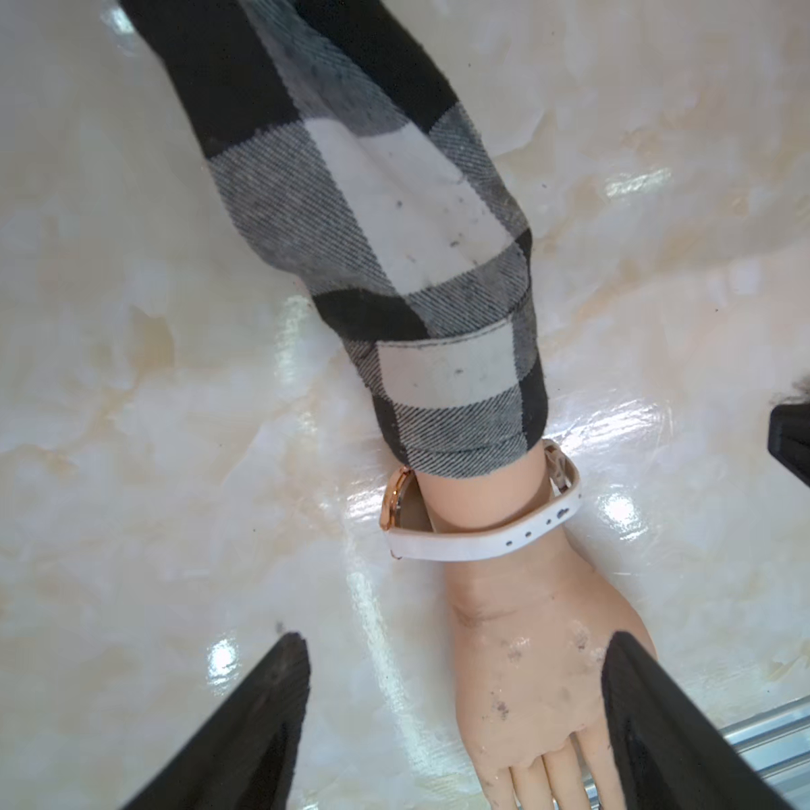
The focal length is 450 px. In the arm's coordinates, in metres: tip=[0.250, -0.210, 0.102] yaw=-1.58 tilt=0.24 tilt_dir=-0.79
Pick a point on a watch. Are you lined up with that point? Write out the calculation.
Watch: pixel (403, 518)
Spot straight below the gripper: (435, 516)
Error right in the image ~ -0.010 m
Error up in the image ~ -0.007 m
Image right, in the arm's axes = (cos(yaw), sin(yaw)) = (cos(-1.58), sin(-1.58)) = (-0.009, -1.000)
Image up, in the arm's axes = (-sin(yaw), cos(yaw)) = (1.000, -0.009)
Move = error right * image right + error up * image up = -0.010 * (-0.009, -1.000) + (-0.007) * (1.000, -0.009) = (-0.007, 0.010) m
Goal = tip + move = (0.250, -0.210) + (-0.007, 0.010) = (0.243, -0.200) m
Length of the move = sqrt((-0.007)**2 + 0.010**2) = 0.012 m
Lined up (within 0.02 m)? 0.012 < 0.02, so yes
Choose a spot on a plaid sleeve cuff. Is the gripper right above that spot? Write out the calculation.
Plaid sleeve cuff: pixel (367, 198)
Spot straight below the gripper: (435, 516)
Error right in the image ~ -0.015 m
Error up in the image ~ 0.087 m
Image right, in the arm's axes = (cos(yaw), sin(yaw)) = (cos(-1.58), sin(-1.58)) = (-0.009, -1.000)
Image up, in the arm's axes = (-sin(yaw), cos(yaw)) = (1.000, -0.009)
Move = error right * image right + error up * image up = -0.015 * (-0.009, -1.000) + 0.087 * (1.000, -0.009) = (0.087, 0.014) m
Goal = tip + move = (0.250, -0.210) + (0.087, 0.014) = (0.337, -0.196) m
Length of the move = sqrt(0.087**2 + 0.014**2) = 0.088 m
Lined up (within 0.02 m)? 0.088 >= 0.02, so no
